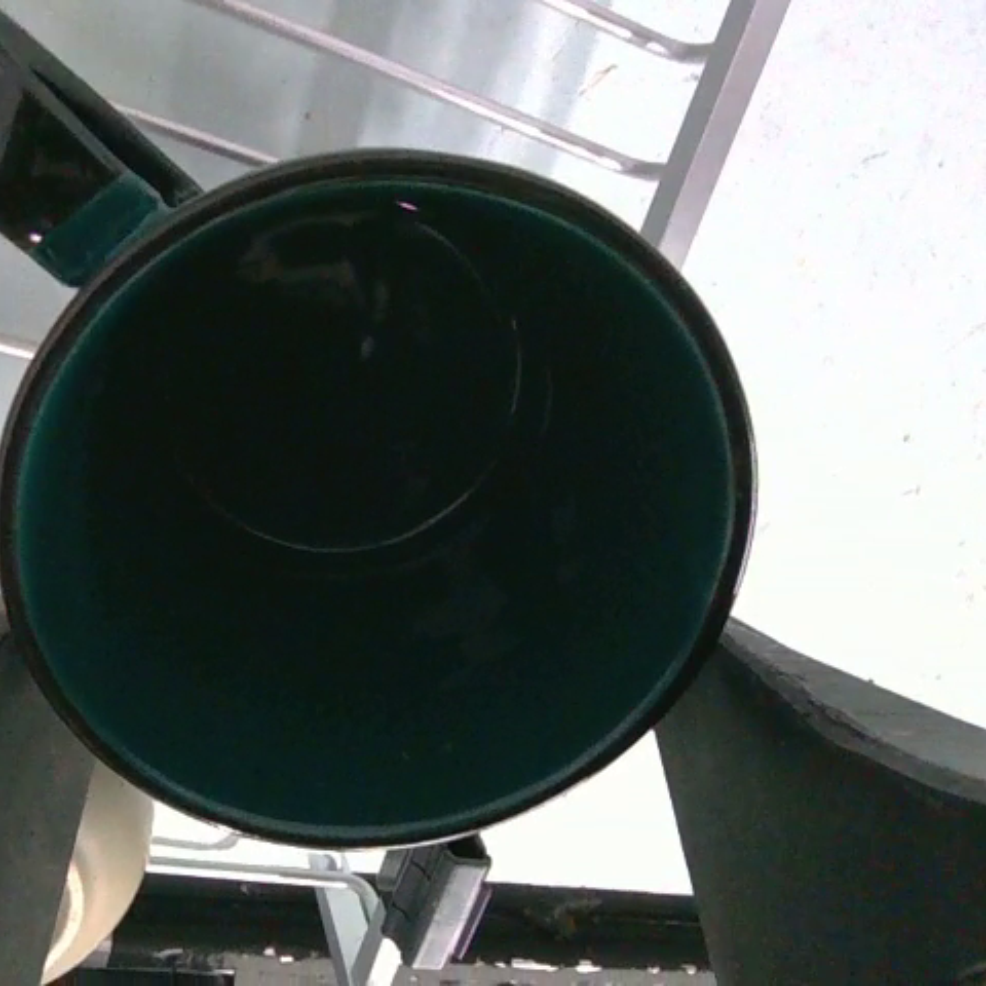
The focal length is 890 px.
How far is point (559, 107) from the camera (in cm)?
22.1
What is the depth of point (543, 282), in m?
0.121
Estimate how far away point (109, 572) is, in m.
0.120
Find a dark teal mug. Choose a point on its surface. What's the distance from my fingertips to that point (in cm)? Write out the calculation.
Where the fingertips would meet: pixel (377, 601), depth ≈ 14.9 cm
Dark teal mug: pixel (372, 473), depth ≈ 15.7 cm
Forward = object depth − fingertip depth = 15.7 − 14.9 = 0.8 cm
Right of the fingertips ≈ -0.1 cm
Down from the fingertips ≈ -2.2 cm
Straight-line distance = √(forward² + right² + down²) = √(0.8² + (-0.1)² + (-2.2)²) = 2.3 cm
